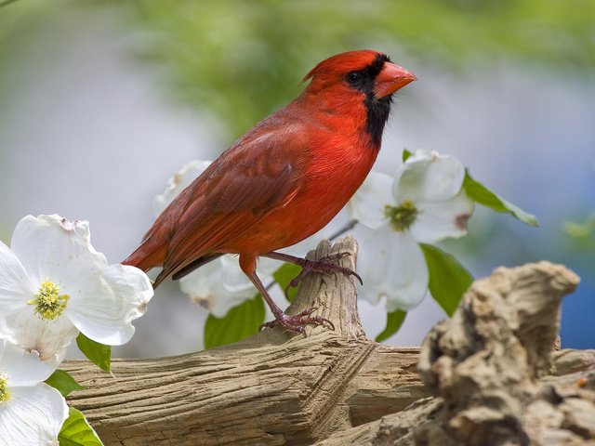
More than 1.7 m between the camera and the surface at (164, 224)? nope
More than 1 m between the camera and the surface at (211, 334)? nope
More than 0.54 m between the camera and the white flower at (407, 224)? yep
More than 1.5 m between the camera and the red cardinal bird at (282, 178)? nope
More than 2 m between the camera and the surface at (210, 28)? nope
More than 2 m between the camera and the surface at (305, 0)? nope
